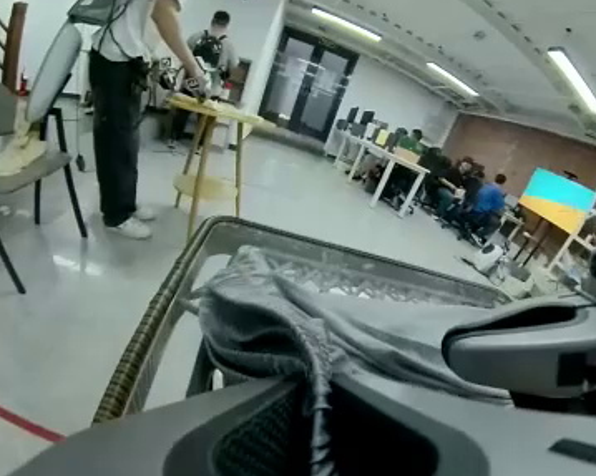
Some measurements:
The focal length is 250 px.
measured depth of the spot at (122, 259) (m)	1.093
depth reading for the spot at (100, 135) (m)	1.002
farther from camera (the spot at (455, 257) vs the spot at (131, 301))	spot at (455, 257)
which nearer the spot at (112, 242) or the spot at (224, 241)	spot at (224, 241)
